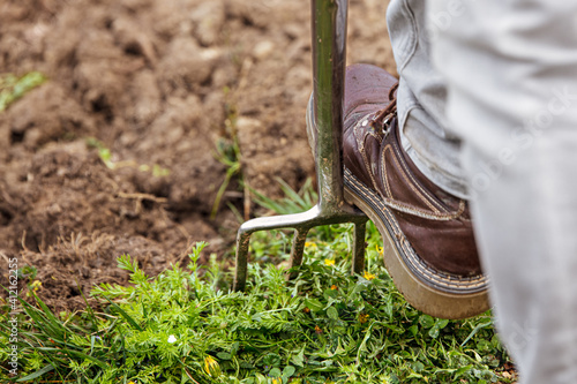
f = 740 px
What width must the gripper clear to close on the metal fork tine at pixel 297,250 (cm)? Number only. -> 1.3
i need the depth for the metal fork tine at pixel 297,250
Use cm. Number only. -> 73.4
